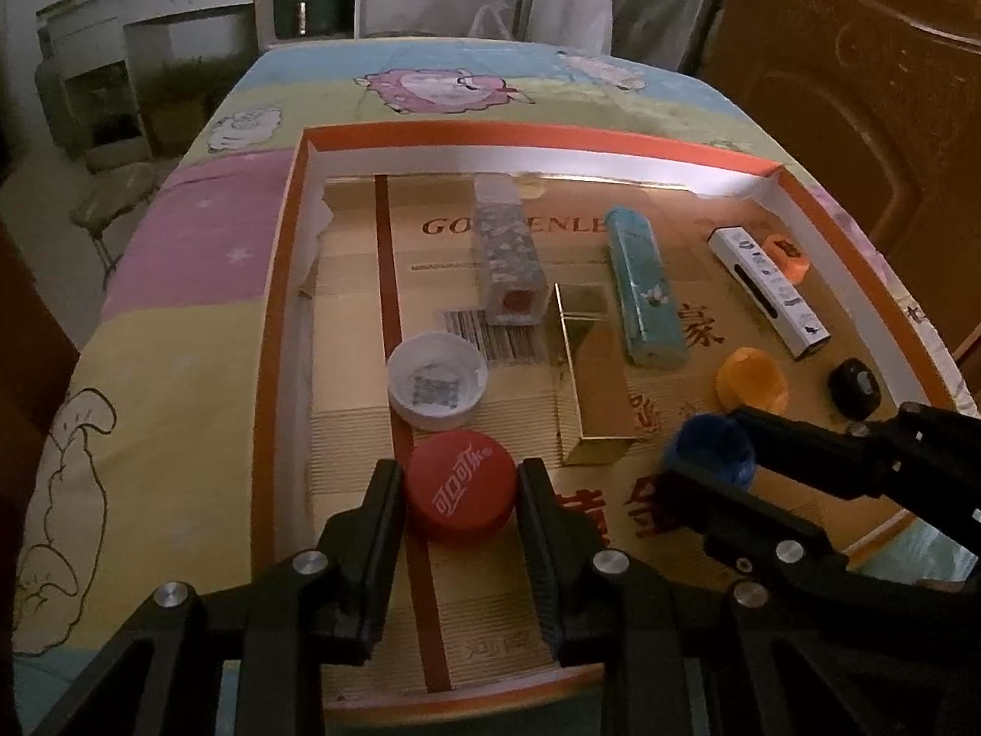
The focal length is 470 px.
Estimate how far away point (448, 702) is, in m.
0.080
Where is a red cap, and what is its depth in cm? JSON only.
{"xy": [459, 489], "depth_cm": 11.3}
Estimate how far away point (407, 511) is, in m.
0.122
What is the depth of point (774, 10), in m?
0.577
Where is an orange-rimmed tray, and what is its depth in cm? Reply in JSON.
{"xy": [544, 137], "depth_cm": 22.5}
